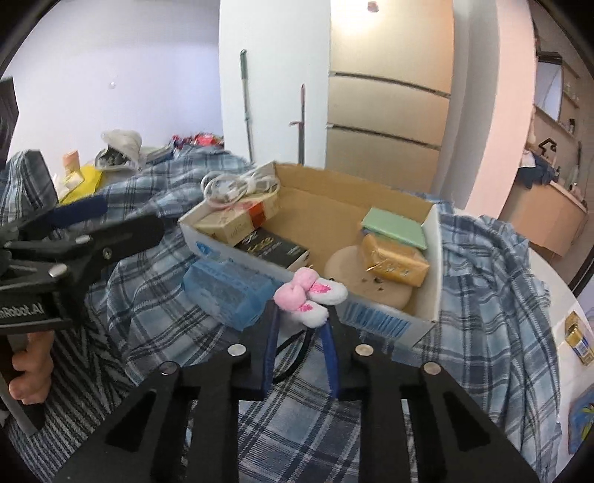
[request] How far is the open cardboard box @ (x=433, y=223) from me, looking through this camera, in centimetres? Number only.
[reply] 22.7
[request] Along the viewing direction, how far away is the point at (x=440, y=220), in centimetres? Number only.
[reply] 27.9
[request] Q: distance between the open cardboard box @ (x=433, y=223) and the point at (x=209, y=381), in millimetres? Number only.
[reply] 259
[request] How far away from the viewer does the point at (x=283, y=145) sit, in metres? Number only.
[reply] 1.527
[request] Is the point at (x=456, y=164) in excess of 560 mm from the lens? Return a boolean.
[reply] true
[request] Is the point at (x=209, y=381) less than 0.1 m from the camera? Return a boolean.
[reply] true
